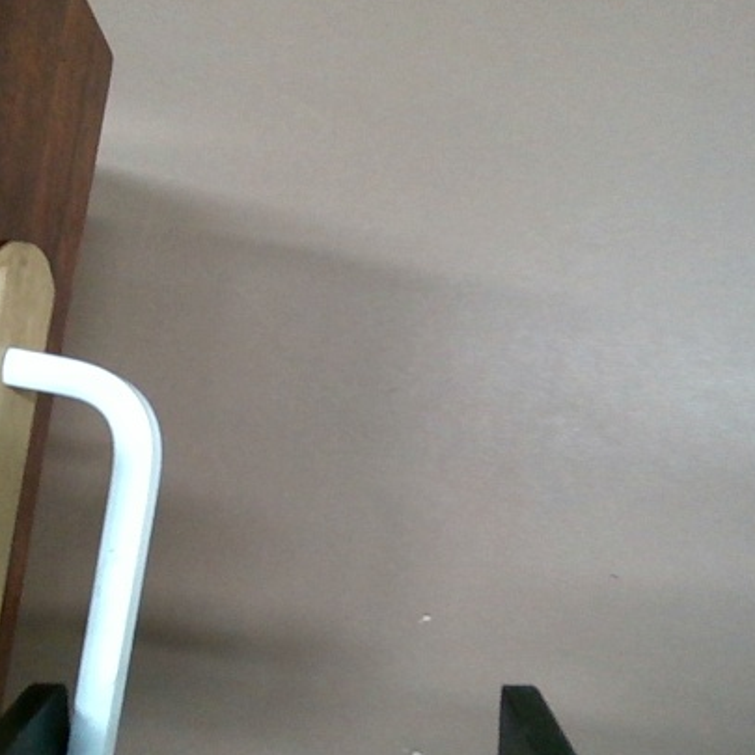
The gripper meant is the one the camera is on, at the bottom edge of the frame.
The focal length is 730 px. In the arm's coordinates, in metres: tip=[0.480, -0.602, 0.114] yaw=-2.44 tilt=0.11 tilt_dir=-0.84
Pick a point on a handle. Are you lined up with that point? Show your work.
Handle: at (114, 610)
Spot straight below the gripper: (308, 612)
Error right in the image ≈ -0.032 m
Error up in the image ≈ 0.031 m
Image right, in the arm's axes = (cos(yaw), sin(yaw)) = (cos(-2.44), sin(-2.44)) = (-0.764, -0.645)
Image up, in the arm's axes = (-sin(yaw), cos(yaw)) = (0.645, -0.764)
Move = error right × image right + error up × image up = -0.032 × (-0.764, -0.645) + 0.031 × (0.645, -0.764) = (0.044, -0.003) m
Goal = tip + move = (0.480, -0.602) + (0.044, -0.003) = (0.524, -0.605) m
Length of the move = √(0.044² + (-0.003)²) = 0.044 m
Lined up (within 0.02 m)? 0.044 ≥ 0.02, so no
